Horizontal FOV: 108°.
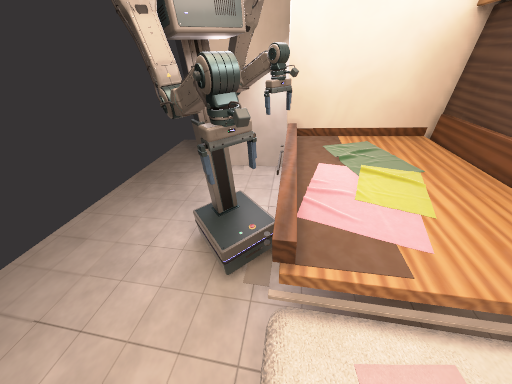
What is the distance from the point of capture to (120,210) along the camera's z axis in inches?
75.85

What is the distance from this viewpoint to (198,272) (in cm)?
129.4

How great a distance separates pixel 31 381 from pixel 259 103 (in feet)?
8.22

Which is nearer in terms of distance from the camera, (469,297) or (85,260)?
(469,297)

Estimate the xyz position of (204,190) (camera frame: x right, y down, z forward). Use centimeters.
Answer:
(-58.8, -1.7, 214.6)

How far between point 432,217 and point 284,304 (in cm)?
85.2

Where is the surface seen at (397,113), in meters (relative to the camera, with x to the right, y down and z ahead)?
(0.866, -0.480, 1.149)

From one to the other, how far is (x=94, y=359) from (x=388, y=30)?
2213 mm

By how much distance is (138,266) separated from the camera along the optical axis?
4.468ft

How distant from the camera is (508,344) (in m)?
0.44

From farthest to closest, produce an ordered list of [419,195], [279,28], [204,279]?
[279,28] → [204,279] → [419,195]

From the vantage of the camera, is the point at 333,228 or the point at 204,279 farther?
the point at 204,279

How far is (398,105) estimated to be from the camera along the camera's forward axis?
3.691ft

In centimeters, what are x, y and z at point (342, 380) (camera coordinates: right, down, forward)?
(18.4, 40.0, 39.9)

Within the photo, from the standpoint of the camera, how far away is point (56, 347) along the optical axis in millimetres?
983

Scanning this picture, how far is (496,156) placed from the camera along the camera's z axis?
787mm

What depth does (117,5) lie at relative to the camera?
21.71 inches

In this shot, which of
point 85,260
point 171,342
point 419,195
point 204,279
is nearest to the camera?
point 419,195

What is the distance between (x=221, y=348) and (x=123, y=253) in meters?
1.05

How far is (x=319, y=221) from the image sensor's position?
61.9 centimetres

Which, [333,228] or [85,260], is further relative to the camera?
[85,260]

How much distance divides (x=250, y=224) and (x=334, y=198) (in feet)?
2.25

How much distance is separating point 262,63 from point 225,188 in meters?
0.76
